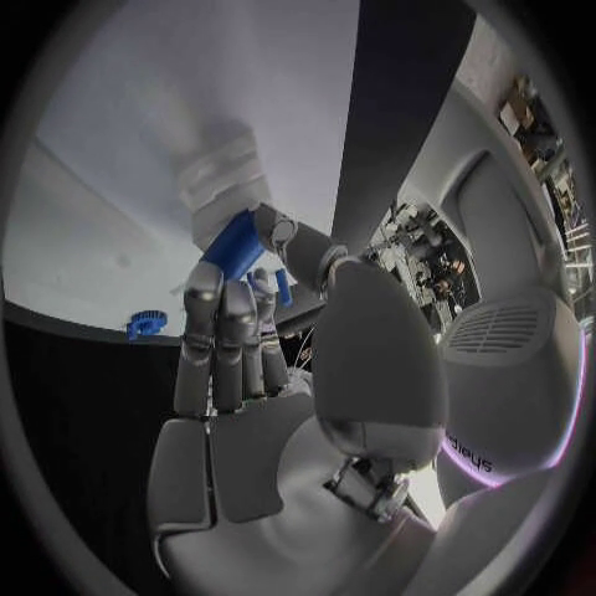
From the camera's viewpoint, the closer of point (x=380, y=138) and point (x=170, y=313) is point (x=380, y=138).
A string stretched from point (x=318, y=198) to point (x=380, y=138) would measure 73 mm.
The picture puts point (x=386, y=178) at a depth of 152 mm.
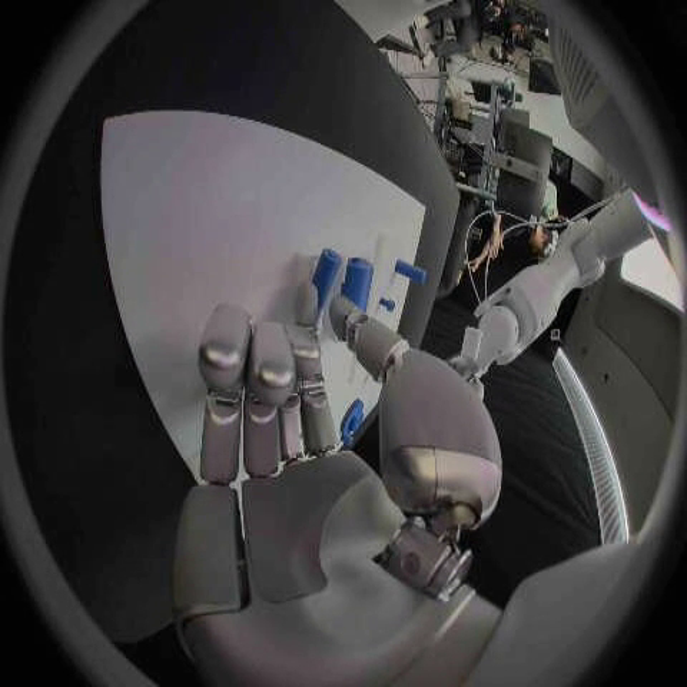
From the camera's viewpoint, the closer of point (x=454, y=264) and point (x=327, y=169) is point (x=327, y=169).
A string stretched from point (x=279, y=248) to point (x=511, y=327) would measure 364 mm.
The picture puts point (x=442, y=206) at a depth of 372 mm.
